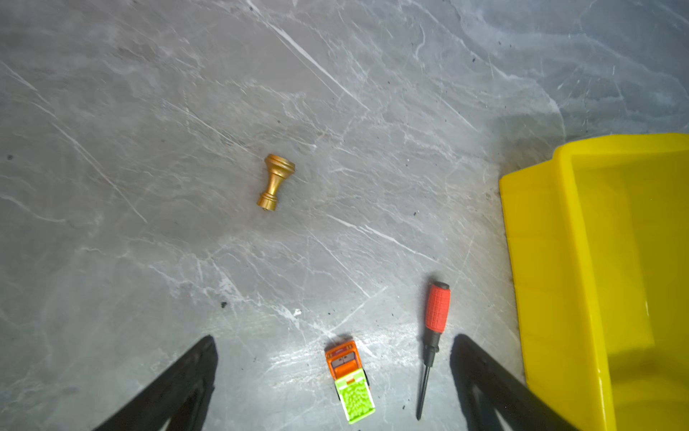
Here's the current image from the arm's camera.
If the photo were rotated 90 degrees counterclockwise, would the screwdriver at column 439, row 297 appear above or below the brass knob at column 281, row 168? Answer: above
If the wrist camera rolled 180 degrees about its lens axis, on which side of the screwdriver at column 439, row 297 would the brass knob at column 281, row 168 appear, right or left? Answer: right
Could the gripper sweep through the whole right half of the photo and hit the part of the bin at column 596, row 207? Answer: yes
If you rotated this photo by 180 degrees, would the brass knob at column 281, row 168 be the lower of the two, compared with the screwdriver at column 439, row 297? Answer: yes
